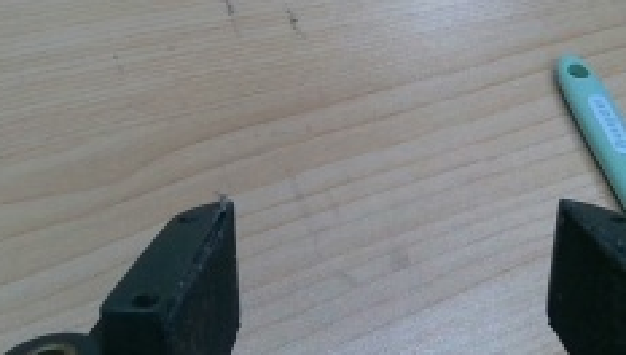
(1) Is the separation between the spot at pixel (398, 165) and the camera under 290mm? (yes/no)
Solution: yes
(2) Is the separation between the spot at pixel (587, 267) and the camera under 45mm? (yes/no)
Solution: no
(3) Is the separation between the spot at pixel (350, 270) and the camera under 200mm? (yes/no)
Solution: yes
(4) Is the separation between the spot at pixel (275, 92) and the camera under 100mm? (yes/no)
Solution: no
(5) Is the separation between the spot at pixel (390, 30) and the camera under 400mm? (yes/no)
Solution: yes
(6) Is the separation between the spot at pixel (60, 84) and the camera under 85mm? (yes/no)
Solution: no
